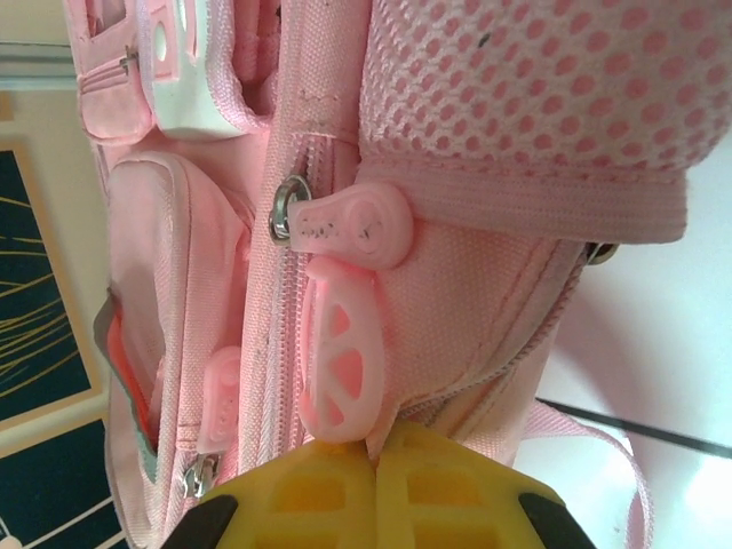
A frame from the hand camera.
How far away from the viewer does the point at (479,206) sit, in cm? 6.4 centimetres.
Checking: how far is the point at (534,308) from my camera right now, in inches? 2.7 inches.
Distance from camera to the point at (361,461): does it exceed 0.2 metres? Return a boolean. False
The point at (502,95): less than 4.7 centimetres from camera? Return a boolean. False
